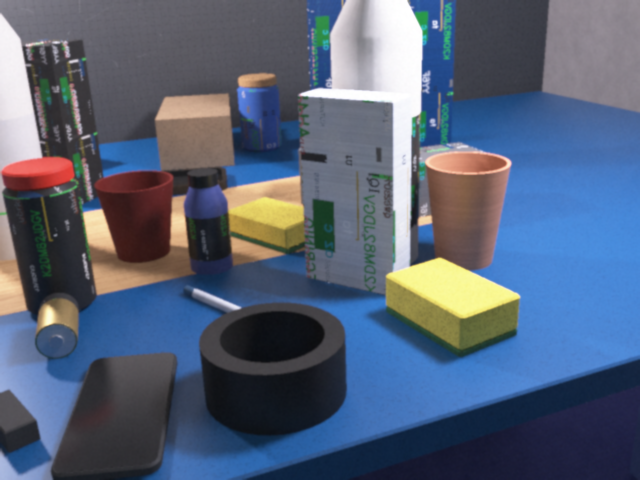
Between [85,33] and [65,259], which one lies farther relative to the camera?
[85,33]

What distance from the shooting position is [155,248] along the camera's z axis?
76.4 centimetres

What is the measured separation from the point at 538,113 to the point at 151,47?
768 millimetres

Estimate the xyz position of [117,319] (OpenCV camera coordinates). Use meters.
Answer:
(-0.185, 0.073, 0.643)

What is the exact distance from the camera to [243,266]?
0.75 meters

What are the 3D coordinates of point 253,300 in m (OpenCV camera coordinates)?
(-0.063, 0.058, 0.669)

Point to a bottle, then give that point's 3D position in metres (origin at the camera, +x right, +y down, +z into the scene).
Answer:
[207,223], at (-0.114, -0.017, 0.708)

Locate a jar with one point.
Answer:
(259,112)

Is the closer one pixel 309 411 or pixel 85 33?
pixel 309 411

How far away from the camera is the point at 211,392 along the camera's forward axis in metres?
0.49

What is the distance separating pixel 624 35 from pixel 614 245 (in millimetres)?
3020

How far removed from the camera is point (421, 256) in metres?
0.75

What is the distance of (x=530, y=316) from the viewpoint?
24.39 inches

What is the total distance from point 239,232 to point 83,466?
0.41 metres

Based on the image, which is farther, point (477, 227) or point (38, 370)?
point (477, 227)

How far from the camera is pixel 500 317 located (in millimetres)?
569

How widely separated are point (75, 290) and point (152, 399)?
7.27 inches

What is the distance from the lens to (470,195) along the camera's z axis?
2.217 feet

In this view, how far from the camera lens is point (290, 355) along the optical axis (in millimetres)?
555
